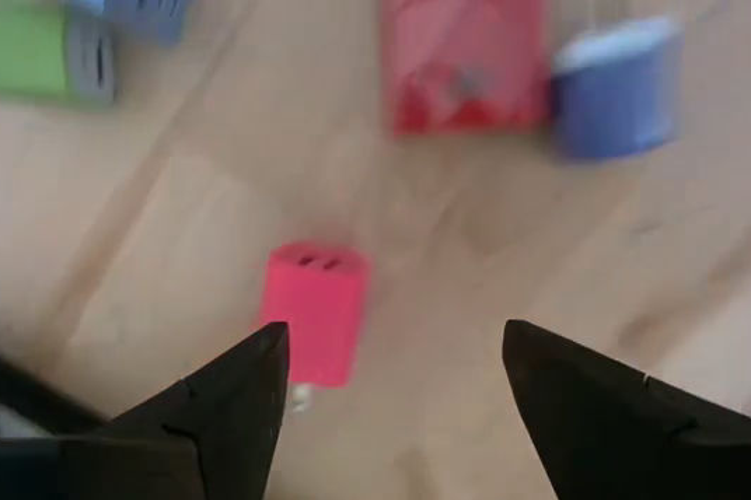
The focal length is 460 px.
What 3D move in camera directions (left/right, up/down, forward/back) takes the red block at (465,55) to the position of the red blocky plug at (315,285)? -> Left by 1.8 inches / down by 2.7 inches / forward by 0.6 inches.
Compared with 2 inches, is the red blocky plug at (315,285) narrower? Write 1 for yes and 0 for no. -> 1
